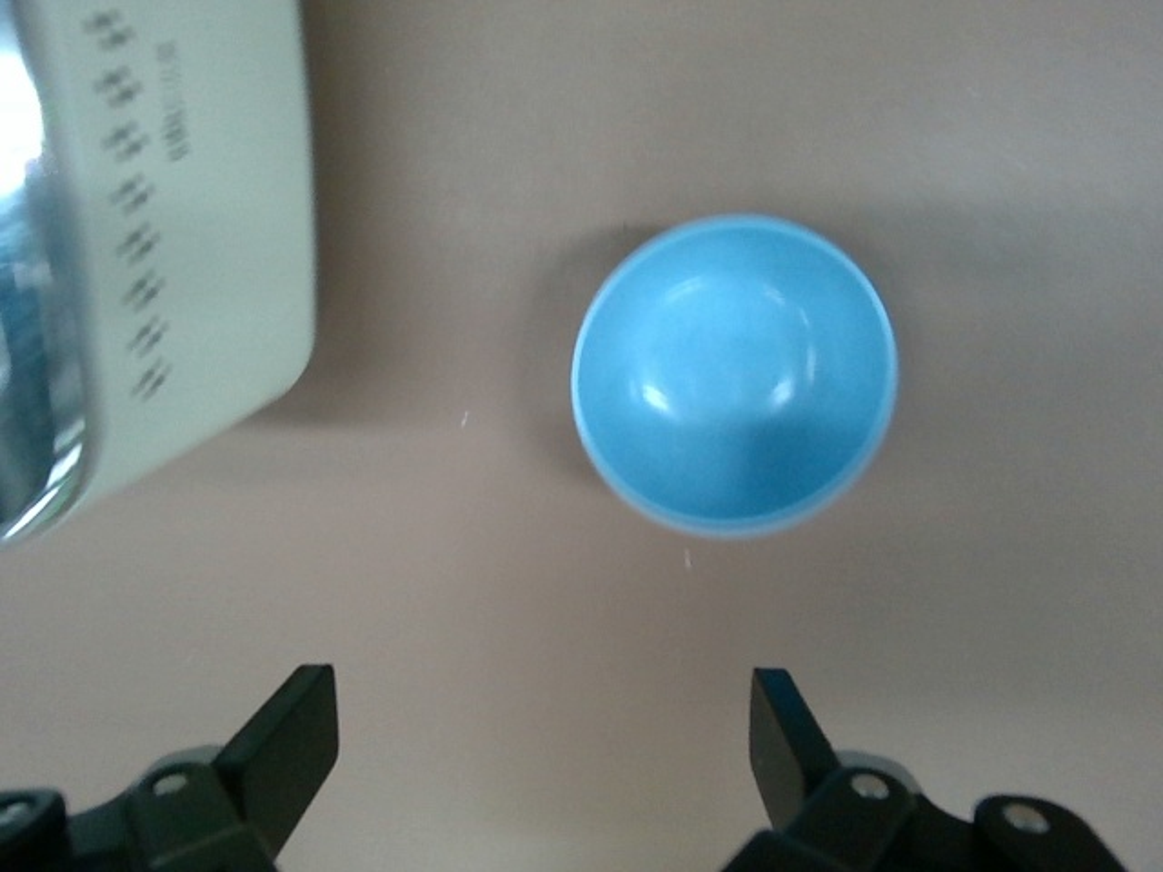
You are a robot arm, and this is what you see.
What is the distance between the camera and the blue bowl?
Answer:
roughly 327 mm
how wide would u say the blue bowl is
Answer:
roughly 136 mm
